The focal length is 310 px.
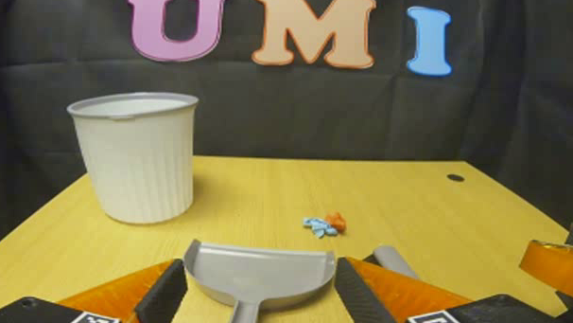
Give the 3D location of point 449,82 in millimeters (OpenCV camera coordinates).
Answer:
(439, -229, 698)

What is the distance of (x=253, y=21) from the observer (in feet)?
1.942

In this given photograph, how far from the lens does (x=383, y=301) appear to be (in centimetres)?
9.4

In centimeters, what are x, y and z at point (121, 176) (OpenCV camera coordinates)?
(-21.4, 2.5, 35.2)

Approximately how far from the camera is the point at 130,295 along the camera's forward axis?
0.301ft

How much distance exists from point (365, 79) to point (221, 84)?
0.331 m

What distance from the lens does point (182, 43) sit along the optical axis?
1.925ft

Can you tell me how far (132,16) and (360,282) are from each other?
716 millimetres

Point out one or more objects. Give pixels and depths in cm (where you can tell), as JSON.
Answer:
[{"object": "white ribbed garbage bin", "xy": [137, 155], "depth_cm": 34.5}, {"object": "wooden desktop", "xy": [264, 199]}, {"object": "grey dustpan", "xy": [258, 278]}]

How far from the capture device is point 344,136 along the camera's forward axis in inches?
27.83

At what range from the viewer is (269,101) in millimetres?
656

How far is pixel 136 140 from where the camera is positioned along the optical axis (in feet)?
1.102

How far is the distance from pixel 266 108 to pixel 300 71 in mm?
121

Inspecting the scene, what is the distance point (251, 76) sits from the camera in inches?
24.92

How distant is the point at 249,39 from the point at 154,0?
0.811 ft
